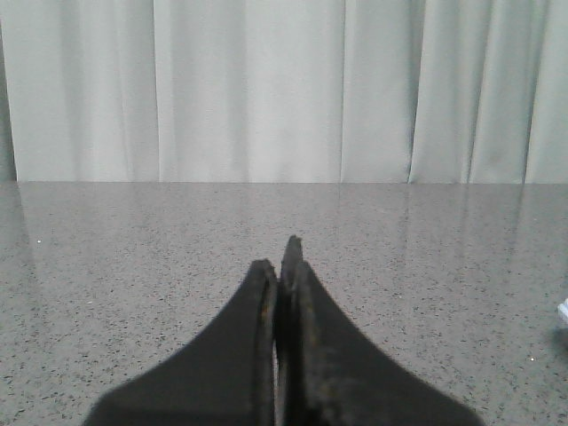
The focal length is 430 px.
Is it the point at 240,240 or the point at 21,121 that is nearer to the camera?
the point at 240,240

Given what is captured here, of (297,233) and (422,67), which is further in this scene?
(422,67)

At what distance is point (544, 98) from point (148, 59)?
2.121ft

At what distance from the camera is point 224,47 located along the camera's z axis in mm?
697

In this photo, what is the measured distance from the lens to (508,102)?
725mm

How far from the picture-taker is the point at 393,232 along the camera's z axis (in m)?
0.52

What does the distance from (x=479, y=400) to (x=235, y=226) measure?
0.35 m

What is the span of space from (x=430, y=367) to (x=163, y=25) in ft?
2.04

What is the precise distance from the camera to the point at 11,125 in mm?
735

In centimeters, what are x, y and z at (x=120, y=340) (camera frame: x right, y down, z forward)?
(-11.5, 10.3, 30.7)

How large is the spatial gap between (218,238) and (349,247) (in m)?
0.15

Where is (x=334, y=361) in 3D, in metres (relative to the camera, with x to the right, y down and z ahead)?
(0.008, 0.028, 0.072)

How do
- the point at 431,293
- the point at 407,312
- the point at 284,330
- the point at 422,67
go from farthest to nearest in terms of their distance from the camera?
the point at 422,67
the point at 431,293
the point at 407,312
the point at 284,330

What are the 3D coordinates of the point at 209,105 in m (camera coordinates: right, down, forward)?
(-0.124, -0.146, 0.724)

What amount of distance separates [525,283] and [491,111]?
42.0 centimetres

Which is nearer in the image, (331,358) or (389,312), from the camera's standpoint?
(331,358)

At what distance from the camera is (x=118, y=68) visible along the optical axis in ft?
2.31

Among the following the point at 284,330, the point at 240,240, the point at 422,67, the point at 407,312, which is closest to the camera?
the point at 284,330

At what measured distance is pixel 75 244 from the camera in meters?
0.48

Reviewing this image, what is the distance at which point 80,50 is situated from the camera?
69.6 centimetres

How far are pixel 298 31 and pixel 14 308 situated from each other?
1.778 ft

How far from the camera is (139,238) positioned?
503mm

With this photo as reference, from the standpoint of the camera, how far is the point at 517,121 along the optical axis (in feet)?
2.41
